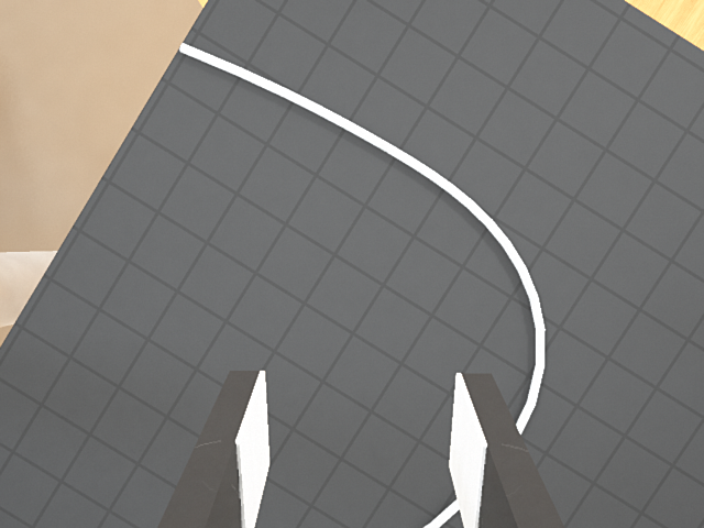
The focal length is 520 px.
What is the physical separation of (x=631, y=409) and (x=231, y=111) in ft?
1.142

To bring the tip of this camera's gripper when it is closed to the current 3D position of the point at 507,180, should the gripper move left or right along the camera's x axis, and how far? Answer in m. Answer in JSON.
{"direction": "right", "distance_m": 0.106}

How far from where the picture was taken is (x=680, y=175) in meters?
0.358

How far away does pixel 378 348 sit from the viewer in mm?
365

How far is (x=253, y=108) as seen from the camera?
0.359m

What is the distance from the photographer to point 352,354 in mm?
365

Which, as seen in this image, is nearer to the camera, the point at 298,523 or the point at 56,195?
the point at 298,523

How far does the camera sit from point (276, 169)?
0.361 m

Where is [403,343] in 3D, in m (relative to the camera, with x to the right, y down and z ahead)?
(0.036, 0.056, 0.364)

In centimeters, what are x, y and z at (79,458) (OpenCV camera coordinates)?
(-19.4, 13.8, 37.0)

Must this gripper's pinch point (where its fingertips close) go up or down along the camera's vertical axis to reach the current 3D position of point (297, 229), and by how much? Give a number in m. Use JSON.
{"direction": "up", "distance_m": 0.056}

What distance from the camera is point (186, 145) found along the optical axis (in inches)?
14.19

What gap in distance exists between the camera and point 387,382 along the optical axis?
36.6cm

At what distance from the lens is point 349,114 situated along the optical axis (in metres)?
0.359

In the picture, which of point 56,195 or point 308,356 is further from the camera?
point 56,195

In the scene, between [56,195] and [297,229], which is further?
[56,195]

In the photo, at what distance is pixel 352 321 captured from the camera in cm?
36.4

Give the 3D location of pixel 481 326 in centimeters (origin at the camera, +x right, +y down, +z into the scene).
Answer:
(9.0, 4.3, 36.3)

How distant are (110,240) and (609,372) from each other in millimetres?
361

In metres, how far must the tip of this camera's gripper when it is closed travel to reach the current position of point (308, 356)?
0.263

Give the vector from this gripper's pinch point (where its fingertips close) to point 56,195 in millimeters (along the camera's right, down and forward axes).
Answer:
(-565, -163, 885)

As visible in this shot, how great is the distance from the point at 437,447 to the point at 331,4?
31.6cm

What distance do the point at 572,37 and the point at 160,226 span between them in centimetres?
31.2

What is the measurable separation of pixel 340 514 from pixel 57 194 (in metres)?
0.889

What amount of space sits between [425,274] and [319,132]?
123 millimetres
